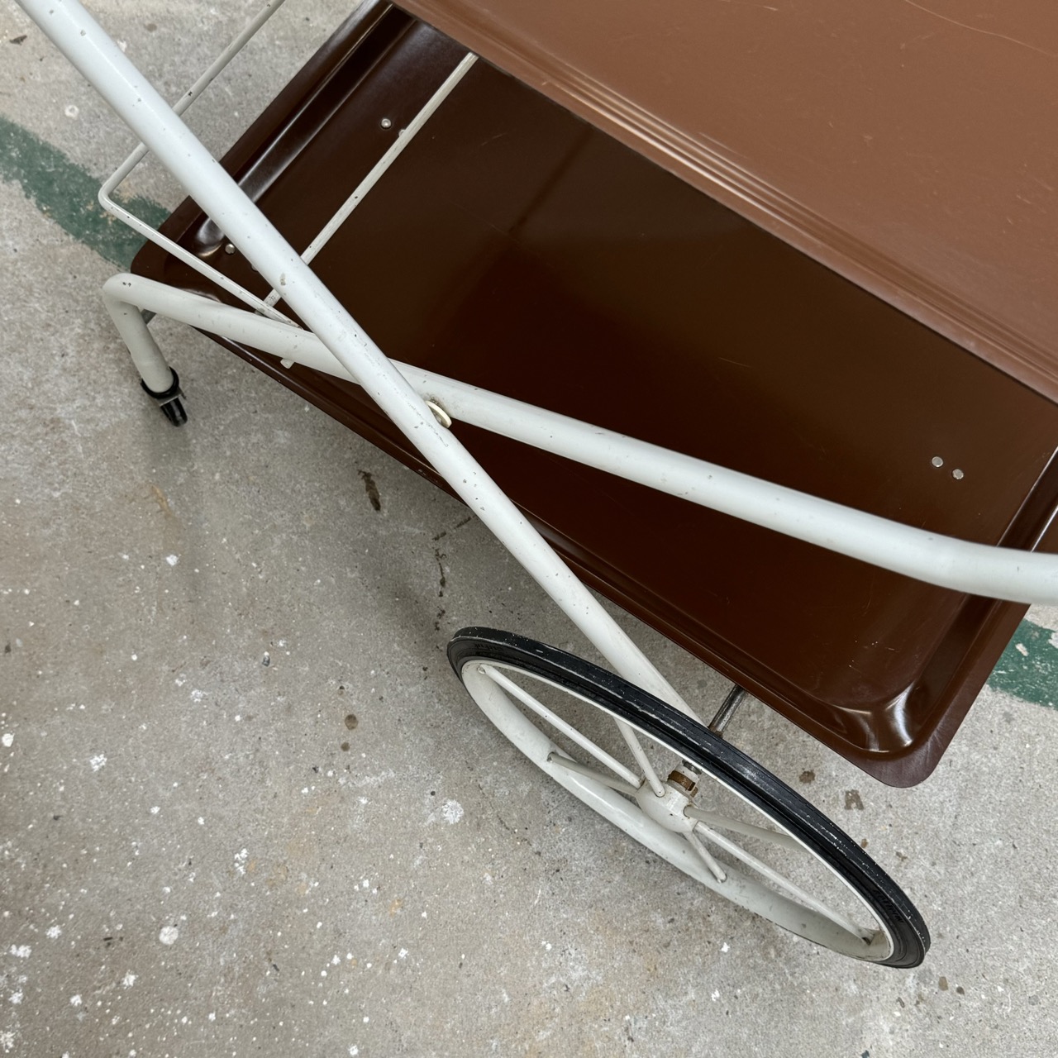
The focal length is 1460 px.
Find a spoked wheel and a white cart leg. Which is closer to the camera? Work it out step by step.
Spoked wheel: pixel (690, 798), depth ≈ 77.9 cm
White cart leg: pixel (148, 359), depth ≈ 85.9 cm
Comparison: 77.9 < 85.9
Closer: spoked wheel
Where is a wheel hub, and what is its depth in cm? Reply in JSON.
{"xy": [669, 801], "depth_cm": 78.2}
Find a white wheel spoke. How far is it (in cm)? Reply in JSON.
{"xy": [783, 884], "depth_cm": 82.6}
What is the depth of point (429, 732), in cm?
91.2
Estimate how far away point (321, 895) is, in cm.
87.7
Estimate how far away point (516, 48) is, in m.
0.56
